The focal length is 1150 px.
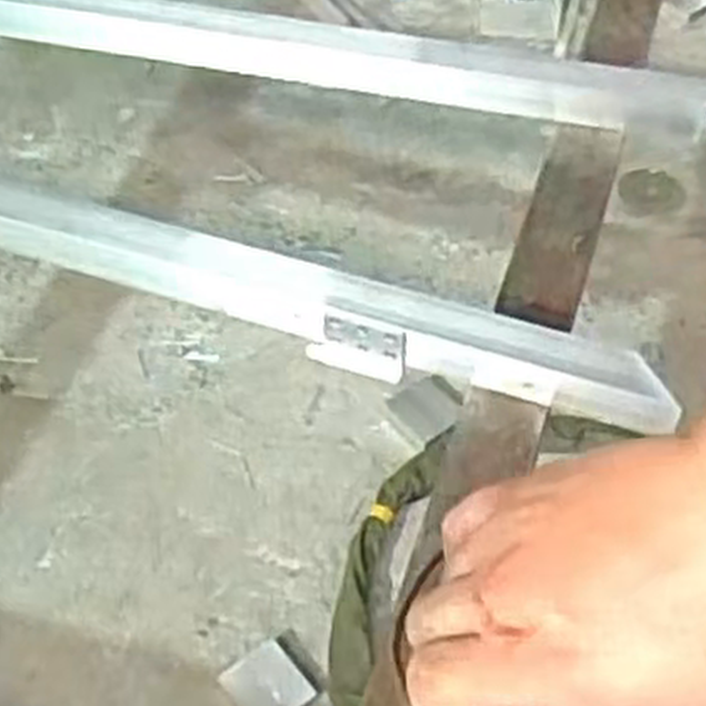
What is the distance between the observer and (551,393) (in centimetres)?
106.4

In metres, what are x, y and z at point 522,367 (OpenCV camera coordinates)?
(0.160, 0.014, 1.075)

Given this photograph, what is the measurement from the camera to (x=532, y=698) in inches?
12.53

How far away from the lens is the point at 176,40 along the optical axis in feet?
4.483

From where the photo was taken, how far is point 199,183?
2021mm

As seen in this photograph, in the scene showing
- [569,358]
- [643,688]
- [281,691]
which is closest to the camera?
[643,688]

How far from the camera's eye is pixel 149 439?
1595 millimetres

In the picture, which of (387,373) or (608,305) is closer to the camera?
(387,373)

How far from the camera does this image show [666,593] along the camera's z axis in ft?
1.022

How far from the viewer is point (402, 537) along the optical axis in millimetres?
1496

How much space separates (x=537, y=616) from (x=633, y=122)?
1.130 metres

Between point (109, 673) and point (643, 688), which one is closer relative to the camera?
point (643, 688)

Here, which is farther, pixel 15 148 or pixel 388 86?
pixel 15 148

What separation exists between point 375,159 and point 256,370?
0.519m

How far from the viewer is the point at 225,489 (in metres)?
1.536

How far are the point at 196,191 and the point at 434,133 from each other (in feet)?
1.407

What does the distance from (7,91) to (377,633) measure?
122.2 centimetres

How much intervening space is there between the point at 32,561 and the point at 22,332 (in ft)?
1.375

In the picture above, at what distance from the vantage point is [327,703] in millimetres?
1331

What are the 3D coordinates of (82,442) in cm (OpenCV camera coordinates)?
(-37.2, 12.4, 159.1)

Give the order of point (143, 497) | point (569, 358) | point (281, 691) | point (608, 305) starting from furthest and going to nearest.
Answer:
point (608, 305)
point (143, 497)
point (281, 691)
point (569, 358)

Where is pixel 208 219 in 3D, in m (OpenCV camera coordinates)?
(-0.242, -0.222, 1.936)

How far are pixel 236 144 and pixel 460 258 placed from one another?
1.462 feet
